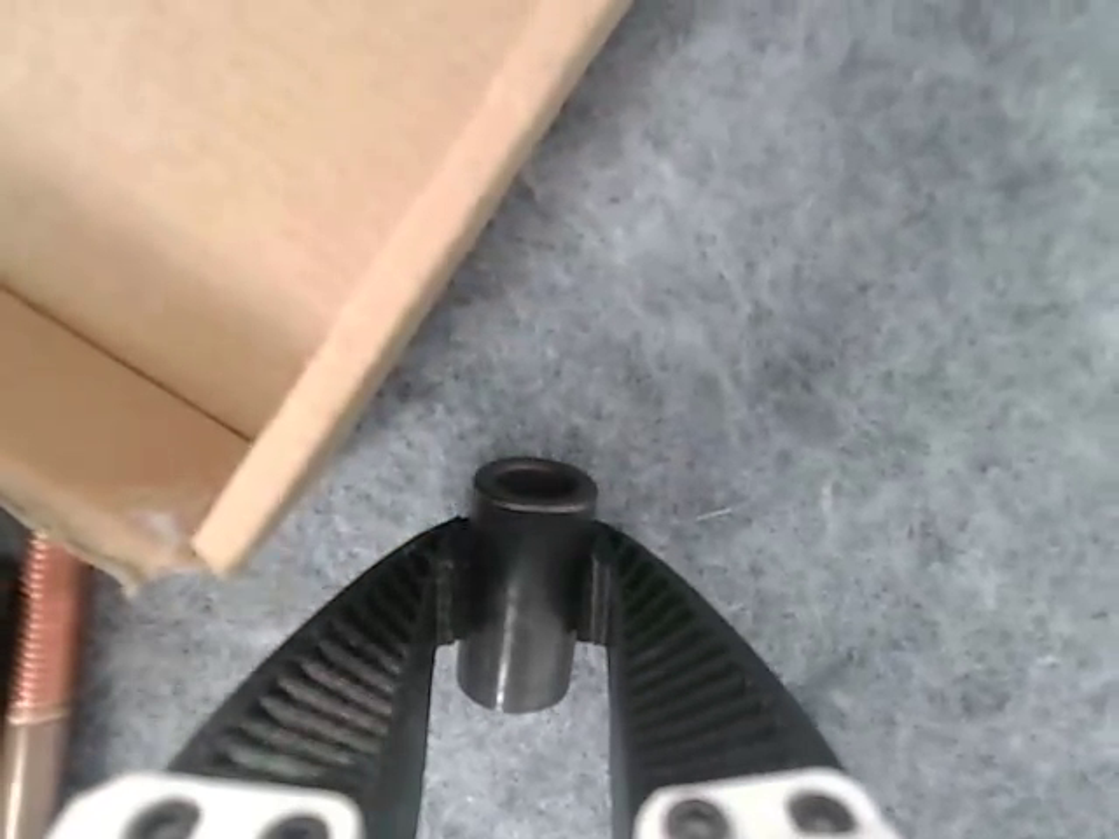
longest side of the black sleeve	37 mm.
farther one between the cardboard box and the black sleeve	The black sleeve.
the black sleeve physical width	20 mm.
